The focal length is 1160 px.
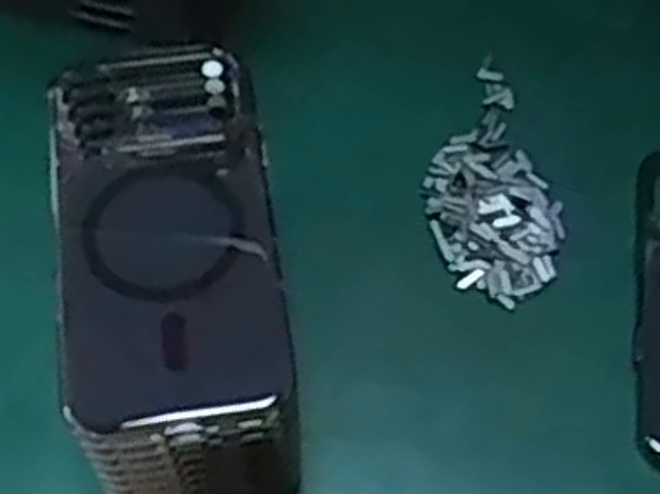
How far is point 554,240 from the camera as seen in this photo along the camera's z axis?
1.677ft

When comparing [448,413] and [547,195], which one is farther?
[547,195]

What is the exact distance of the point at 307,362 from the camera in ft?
1.585

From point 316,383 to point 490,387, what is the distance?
72 mm

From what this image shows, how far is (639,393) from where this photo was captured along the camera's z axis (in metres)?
0.471

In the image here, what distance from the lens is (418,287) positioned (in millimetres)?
506

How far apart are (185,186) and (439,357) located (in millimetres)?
142

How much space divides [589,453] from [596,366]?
3.8cm

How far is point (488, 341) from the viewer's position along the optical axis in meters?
0.489

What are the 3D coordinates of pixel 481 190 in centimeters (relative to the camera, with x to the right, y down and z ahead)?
(6.9, -2.6, 52.4)

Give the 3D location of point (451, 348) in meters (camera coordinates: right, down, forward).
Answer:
(0.052, 0.043, 0.487)

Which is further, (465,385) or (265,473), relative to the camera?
(465,385)

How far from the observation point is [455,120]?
584mm

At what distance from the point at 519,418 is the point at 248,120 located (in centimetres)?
16.4

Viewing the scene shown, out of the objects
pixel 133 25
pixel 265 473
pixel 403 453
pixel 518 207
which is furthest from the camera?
pixel 133 25

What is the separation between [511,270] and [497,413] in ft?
0.215

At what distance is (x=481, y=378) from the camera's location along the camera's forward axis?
480 mm

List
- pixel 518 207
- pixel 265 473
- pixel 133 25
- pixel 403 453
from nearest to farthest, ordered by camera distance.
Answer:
pixel 265 473
pixel 403 453
pixel 518 207
pixel 133 25

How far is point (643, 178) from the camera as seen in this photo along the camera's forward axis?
52.4 cm

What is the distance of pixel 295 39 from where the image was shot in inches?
23.05

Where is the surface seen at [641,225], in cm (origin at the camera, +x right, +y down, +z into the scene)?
(13.7, -1.0, 50.8)

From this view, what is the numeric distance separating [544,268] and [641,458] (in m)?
0.092

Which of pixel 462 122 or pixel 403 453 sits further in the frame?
pixel 462 122
